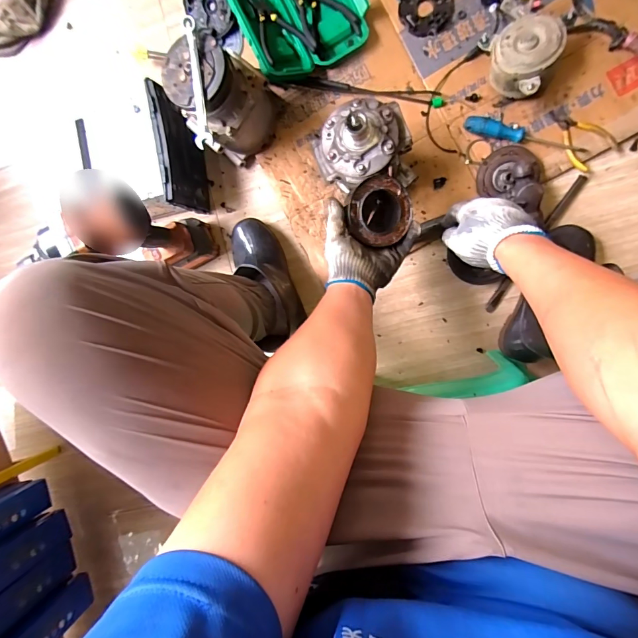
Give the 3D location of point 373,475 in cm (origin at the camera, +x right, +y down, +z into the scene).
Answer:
(4.5, 12.8, 30.4)

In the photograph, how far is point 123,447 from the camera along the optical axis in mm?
277

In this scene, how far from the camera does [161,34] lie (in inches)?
30.22

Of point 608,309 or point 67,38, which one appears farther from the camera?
point 67,38

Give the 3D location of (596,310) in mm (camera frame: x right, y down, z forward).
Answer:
(216, -7, 289)

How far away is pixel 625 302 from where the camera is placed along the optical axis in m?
0.275

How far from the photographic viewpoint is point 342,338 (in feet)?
1.158

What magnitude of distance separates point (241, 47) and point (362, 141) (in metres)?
0.403

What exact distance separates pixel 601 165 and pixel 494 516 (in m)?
0.639

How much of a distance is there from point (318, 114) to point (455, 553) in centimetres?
71.6

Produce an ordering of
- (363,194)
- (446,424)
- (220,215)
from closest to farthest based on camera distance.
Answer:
(446,424)
(363,194)
(220,215)

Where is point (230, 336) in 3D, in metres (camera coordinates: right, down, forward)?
(-0.081, 0.016, 0.342)

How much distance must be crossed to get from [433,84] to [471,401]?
1.920ft

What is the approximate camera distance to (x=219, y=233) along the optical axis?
756mm

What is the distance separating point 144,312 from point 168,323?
0.066 ft

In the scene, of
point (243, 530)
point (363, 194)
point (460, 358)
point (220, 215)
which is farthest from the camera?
point (220, 215)

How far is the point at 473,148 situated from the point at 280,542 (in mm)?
684

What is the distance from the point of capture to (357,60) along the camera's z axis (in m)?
0.685

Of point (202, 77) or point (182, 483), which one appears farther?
point (202, 77)

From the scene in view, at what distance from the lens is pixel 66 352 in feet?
0.827

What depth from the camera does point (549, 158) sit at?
2.059 ft

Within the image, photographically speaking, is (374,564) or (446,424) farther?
(446,424)

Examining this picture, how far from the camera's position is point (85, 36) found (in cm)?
81.3
